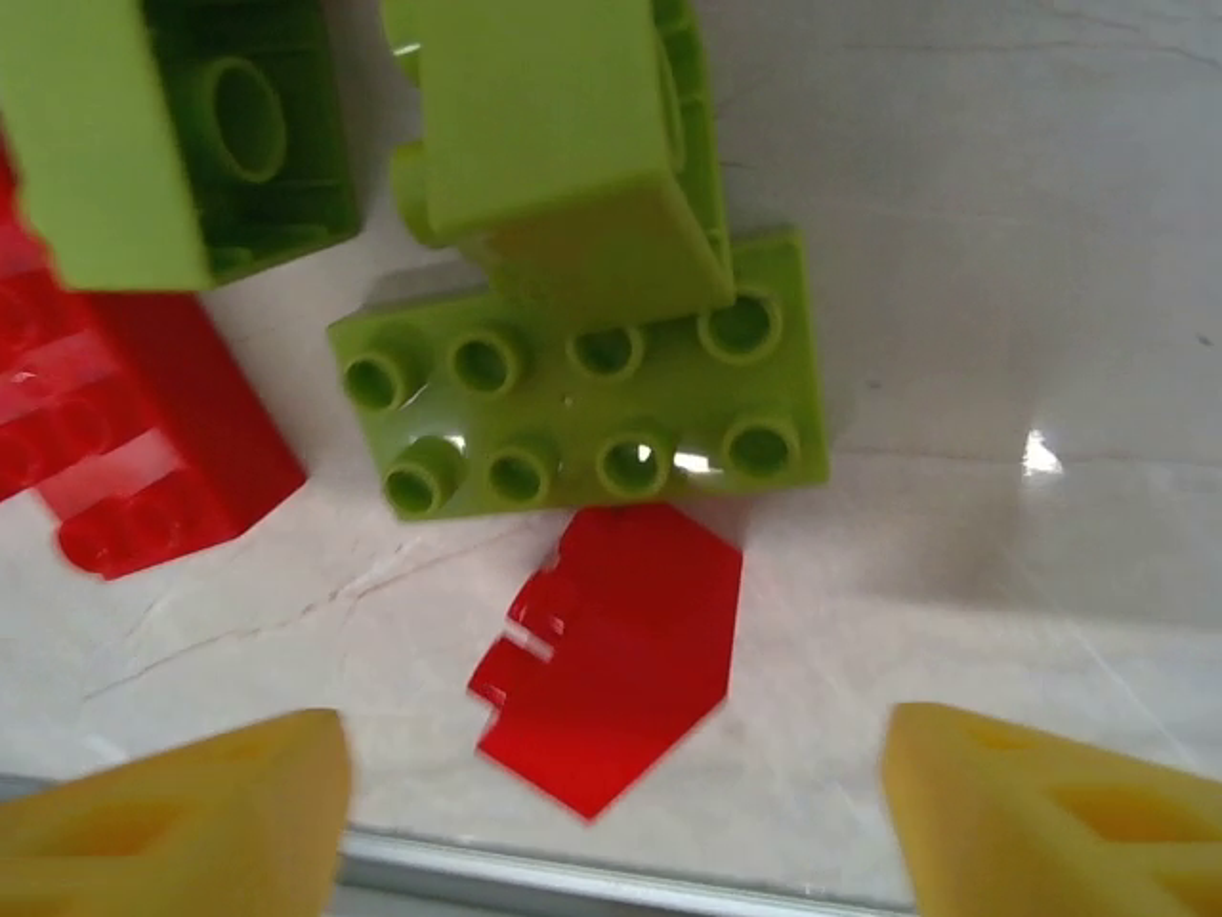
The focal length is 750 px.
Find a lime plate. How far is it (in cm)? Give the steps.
Position in the image: (592, 411)
Endpoints: (367, 440), (815, 353)
Apparent size = √((815 − 367)² + (440 − 353)²) = 456 px
Physical size ≈ 6.2 cm
Depth = focal length × physical size ÷ apparent size = 750 × 6.2 ÷ 456 = 10.2 cm
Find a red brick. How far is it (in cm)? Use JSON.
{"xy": [611, 660], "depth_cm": 9.0}
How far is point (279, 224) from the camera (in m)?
0.095
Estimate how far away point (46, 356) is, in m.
0.102
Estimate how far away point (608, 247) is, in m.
0.064
